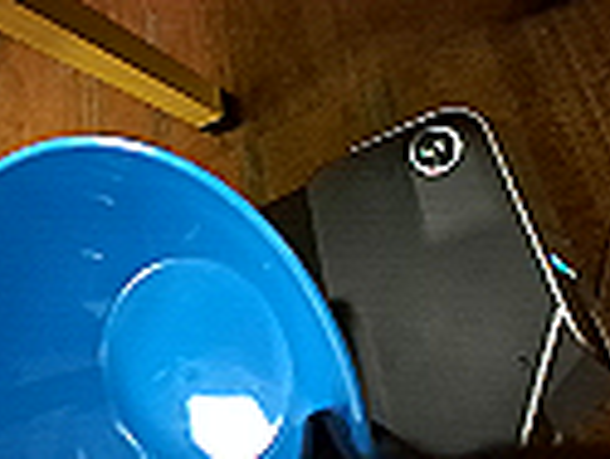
How much larger is the depth of the spot at (509, 202) than that of the blue bowl at (109, 319)?
a) 3.2 inches
b) 18.6 inches
c) 5.7 inches
d) 10.3 inches
d) 10.3 inches
Is the spot at (104, 51) less than 20 inches out from the lens?
a) Yes
b) No
b) No
I want to know how far the spot at (309, 397) is from the camera.
a) 4.0 inches
b) 5.8 inches
c) 8.2 inches
d) 11.6 inches
b) 5.8 inches
At what distance from the camera does the spot at (2, 222) appear?
a) 3.1 inches
b) 6.2 inches
b) 6.2 inches
I need to know which of the spot at (280, 368) and the spot at (475, 222) is farther from the camera.
a) the spot at (280, 368)
b) the spot at (475, 222)
b) the spot at (475, 222)
